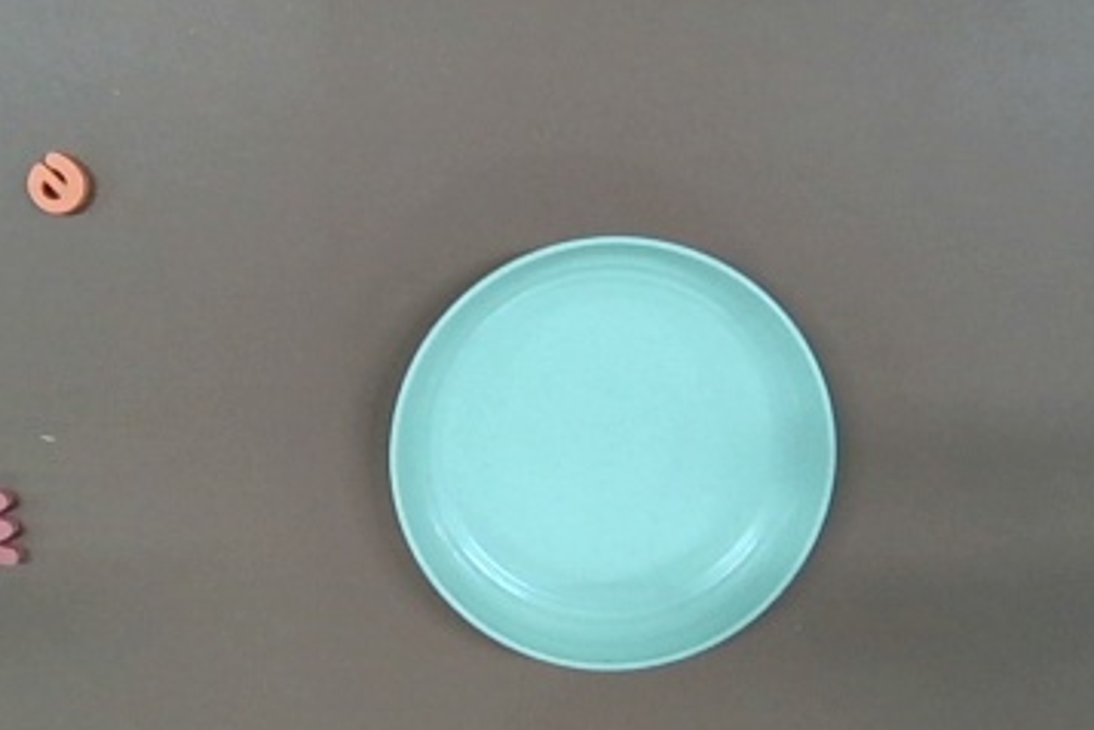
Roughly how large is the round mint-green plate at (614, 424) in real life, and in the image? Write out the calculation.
Physical size ≈ 19.7 cm
Edge pixels: (390, 452), (835, 452)
Size in pixels = 835 - 390 = 445 px
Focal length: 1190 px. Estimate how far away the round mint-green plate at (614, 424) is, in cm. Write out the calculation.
Depth = focal length * physical size / size in pixels = 1190 * 19.7 / 445 = 52.7 cm
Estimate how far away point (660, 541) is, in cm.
55.5
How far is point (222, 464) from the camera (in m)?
0.557
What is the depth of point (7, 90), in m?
0.527
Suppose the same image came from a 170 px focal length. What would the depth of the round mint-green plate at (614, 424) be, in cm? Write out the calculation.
Depth = focal length * physical size / size in pixels = 170 * 19.7 / 445 = 7.5 cm
